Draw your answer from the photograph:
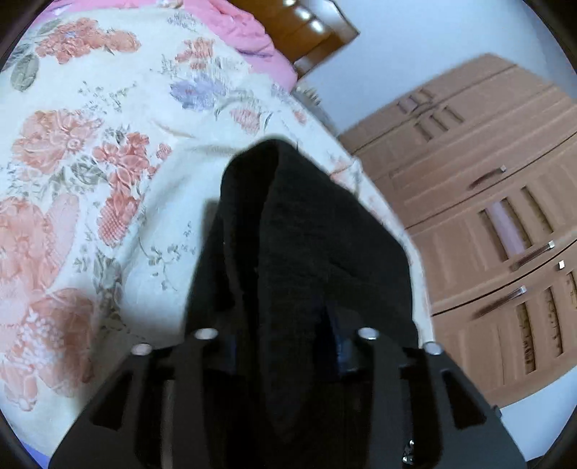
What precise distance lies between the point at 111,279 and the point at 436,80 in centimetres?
205.4

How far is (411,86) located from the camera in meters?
1.285

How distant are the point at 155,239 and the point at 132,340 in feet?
0.200

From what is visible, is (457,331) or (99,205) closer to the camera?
(99,205)

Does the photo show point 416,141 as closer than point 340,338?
No

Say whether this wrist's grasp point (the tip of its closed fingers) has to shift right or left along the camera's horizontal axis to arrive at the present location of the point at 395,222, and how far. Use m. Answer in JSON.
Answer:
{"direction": "right", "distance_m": 0.328}

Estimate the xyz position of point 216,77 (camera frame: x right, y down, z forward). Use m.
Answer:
(-0.103, -0.229, 0.246)

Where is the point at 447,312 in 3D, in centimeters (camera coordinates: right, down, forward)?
(54.6, 25.7, 58.5)

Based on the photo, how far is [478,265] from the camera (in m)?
0.567

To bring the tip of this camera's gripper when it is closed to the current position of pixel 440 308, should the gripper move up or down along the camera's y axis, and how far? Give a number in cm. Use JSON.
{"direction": "down", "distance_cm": 21.2}

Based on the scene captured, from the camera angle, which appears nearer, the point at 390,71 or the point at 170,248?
the point at 170,248

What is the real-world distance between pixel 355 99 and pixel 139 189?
1.864m

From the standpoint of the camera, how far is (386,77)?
1.285 m

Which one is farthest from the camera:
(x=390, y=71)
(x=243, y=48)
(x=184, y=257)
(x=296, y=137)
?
(x=390, y=71)

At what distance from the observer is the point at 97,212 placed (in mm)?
91

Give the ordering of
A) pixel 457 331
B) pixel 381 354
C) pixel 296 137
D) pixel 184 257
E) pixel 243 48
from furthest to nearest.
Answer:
pixel 243 48 → pixel 457 331 → pixel 296 137 → pixel 184 257 → pixel 381 354

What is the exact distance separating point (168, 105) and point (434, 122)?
4.688 ft

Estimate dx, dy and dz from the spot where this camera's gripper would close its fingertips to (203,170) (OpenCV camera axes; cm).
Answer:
(-6.8, -8.9, 3.3)

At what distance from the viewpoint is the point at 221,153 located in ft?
0.611

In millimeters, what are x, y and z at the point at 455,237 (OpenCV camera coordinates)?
(648, 1, 683)

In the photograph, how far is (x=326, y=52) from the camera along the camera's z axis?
115.0 cm

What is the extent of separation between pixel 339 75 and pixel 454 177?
1.187 m

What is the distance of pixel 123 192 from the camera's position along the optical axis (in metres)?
0.108

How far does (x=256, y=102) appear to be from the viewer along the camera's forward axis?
28.1cm

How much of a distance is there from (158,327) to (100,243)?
0.183 ft

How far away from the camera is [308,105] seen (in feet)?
4.339

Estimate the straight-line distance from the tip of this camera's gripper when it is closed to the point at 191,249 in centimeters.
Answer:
6.7
